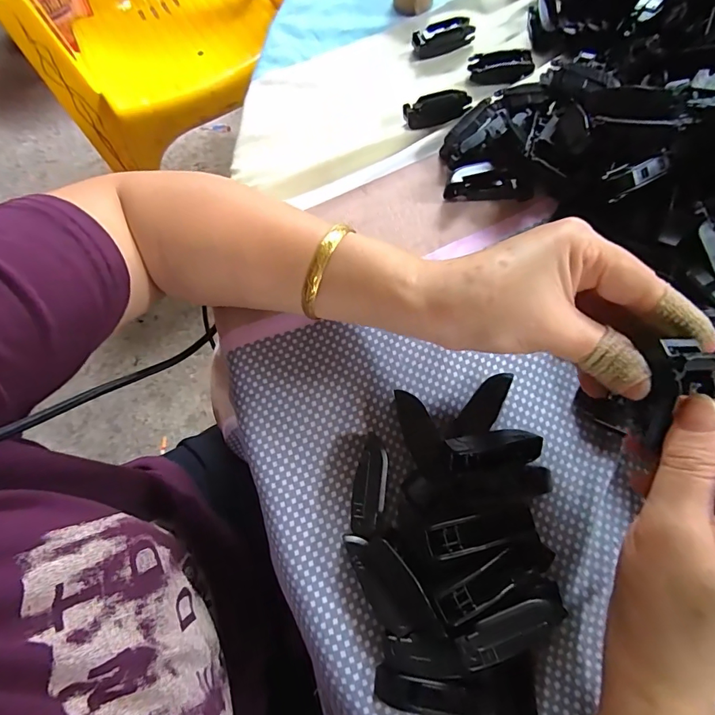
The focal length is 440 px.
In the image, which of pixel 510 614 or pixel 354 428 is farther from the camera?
pixel 354 428

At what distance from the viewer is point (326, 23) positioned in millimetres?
367

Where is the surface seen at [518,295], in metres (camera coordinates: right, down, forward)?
(0.069, -0.027, 0.187)

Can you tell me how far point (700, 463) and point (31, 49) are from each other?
3.599ft

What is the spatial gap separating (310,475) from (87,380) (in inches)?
43.18

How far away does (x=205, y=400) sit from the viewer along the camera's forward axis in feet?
3.593

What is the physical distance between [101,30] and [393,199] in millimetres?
1166

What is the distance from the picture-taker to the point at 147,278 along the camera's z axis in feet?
0.896

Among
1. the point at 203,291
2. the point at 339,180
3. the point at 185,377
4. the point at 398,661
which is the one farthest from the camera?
the point at 185,377

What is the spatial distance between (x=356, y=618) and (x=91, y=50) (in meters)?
1.321

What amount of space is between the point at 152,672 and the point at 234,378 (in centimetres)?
15.9

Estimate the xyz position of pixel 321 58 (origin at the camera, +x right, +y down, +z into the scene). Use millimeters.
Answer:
(-29, -245, 357)

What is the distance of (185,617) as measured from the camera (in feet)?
0.876

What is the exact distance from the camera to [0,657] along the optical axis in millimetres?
166

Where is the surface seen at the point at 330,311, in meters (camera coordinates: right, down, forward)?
(-0.015, -0.026, 0.245)

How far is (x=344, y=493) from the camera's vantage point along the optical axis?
10.06 inches

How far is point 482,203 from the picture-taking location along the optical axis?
0.301 m

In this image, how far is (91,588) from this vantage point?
0.211 meters

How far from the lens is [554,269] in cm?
19.0

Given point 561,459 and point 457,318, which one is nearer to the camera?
point 457,318

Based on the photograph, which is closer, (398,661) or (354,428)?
(398,661)

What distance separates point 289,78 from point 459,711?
17.01 inches

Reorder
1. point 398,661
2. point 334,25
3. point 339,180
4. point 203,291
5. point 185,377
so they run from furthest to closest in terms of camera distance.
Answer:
point 185,377
point 334,25
point 339,180
point 203,291
point 398,661
